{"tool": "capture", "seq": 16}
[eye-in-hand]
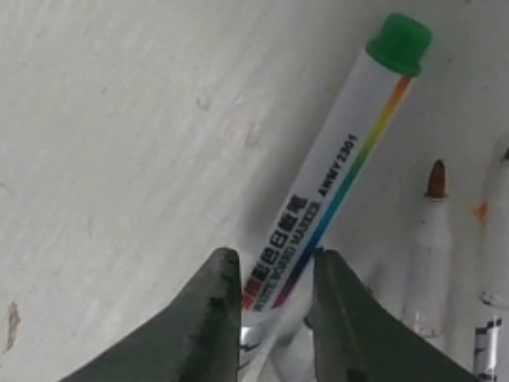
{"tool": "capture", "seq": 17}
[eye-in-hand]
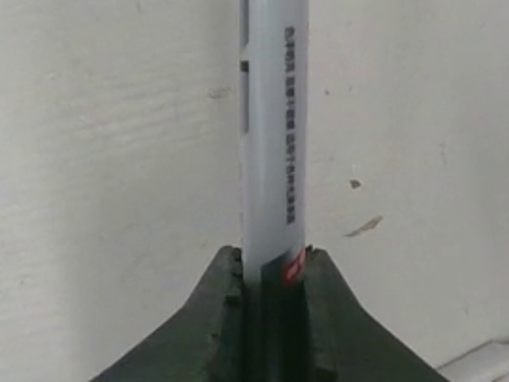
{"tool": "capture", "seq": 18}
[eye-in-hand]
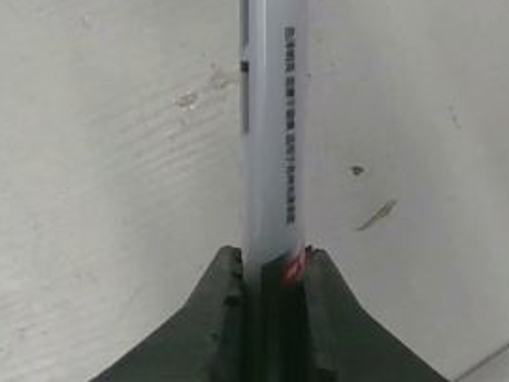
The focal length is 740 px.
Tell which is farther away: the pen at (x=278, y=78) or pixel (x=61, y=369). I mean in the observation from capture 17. pixel (x=61, y=369)
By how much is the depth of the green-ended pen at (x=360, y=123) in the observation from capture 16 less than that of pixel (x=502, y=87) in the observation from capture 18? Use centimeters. 10.9
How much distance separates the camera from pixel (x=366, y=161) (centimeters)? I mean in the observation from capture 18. 24.1
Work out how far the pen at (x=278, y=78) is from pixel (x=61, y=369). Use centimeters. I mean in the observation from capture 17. 18.9
